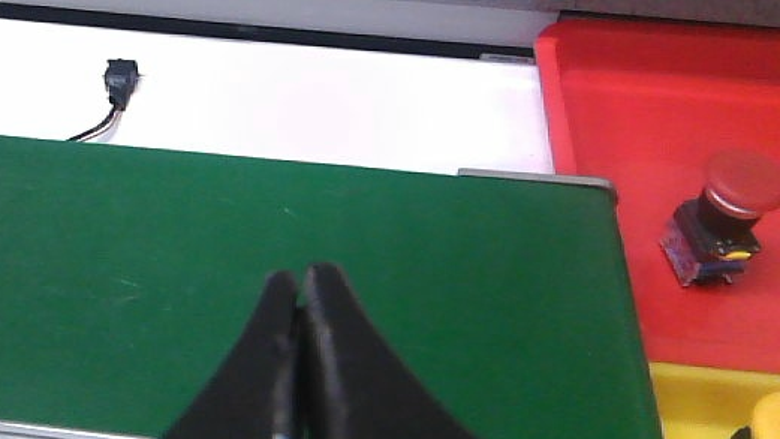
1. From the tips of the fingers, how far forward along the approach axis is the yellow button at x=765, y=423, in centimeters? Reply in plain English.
In the gripper's forward direction, the gap from the tips to the yellow button at x=765, y=423 measures 15.3 cm.
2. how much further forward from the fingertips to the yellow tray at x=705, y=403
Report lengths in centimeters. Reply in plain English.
Ignoring sideways offset, the yellow tray at x=705, y=403 is ahead of the fingertips along the gripper's pointing direction by 18.8 cm.
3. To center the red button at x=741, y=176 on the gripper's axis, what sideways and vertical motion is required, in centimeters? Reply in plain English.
Aligning the claw with the red button at x=741, y=176 in the gripper's frame takes 21.6 cm right and 8.2 cm down.
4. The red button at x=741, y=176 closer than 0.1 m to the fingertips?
nope
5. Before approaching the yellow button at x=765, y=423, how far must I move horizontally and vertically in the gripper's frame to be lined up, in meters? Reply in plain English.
The in-plane displacement from the gripper axis to the yellow button at x=765, y=423 amounts to 0.194 m right and 0.157 m down.
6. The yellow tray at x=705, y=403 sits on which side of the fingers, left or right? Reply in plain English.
With respect to the fingers, the yellow tray at x=705, y=403 is located on the right.
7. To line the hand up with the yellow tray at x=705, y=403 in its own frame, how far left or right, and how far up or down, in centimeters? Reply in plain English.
To center the yellow tray at x=705, y=403 on the tool axis, the gripper moves 19.0 cm right and 17.6 cm down.
